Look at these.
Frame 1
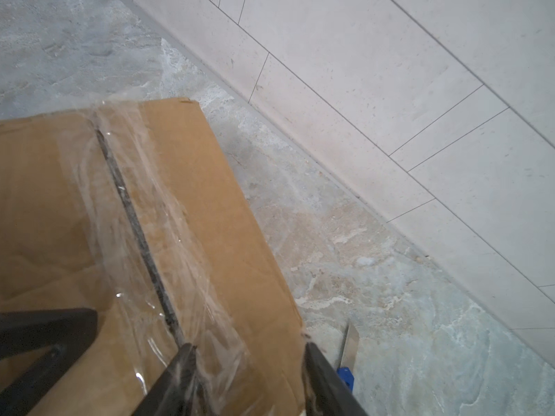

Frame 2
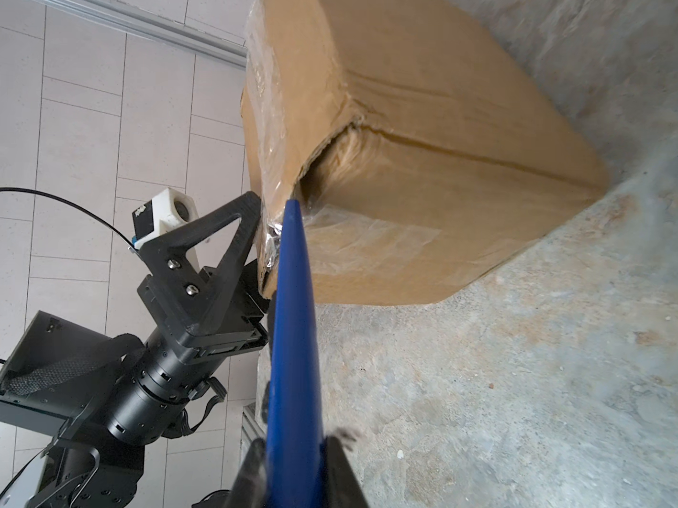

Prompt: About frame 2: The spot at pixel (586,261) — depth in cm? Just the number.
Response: 20.7

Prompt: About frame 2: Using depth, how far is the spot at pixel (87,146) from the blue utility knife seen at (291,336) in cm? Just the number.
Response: 71.0

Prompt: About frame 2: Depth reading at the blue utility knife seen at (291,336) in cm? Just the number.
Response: 8.2

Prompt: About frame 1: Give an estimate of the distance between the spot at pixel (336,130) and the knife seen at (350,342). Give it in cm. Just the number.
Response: 29.6

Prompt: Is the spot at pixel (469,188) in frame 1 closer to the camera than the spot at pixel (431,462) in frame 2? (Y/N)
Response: N

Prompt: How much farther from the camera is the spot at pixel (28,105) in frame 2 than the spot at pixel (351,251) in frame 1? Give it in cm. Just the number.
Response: 13.6

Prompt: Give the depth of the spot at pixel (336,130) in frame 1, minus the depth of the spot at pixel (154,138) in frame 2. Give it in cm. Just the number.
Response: -22.2

